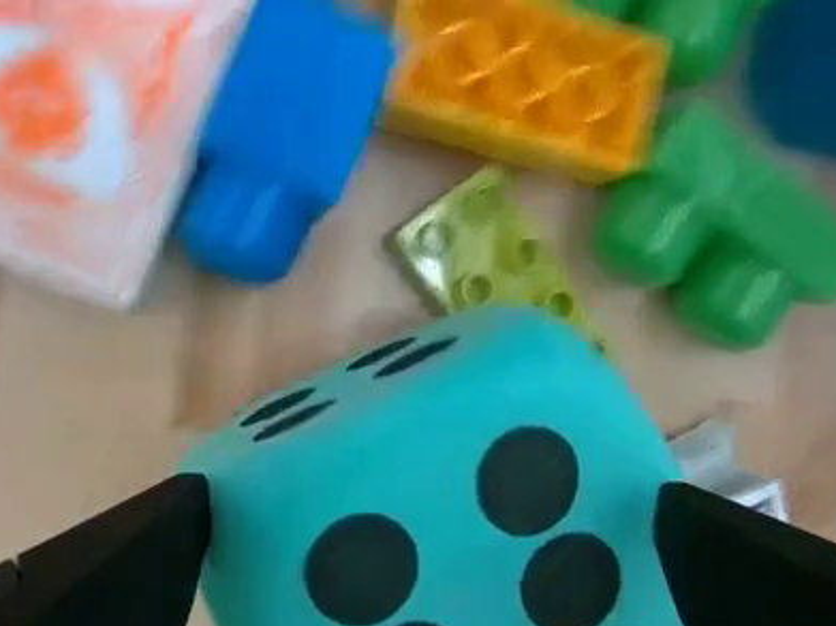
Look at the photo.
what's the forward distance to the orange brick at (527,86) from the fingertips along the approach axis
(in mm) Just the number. 83
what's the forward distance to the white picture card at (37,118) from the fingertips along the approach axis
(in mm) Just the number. 58
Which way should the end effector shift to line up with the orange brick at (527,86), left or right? right
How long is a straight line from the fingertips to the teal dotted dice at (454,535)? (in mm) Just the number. 8
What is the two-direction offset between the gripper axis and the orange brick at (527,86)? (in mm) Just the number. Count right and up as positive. [27, 65]
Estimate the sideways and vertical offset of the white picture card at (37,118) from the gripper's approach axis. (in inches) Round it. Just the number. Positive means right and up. [-3, 2]
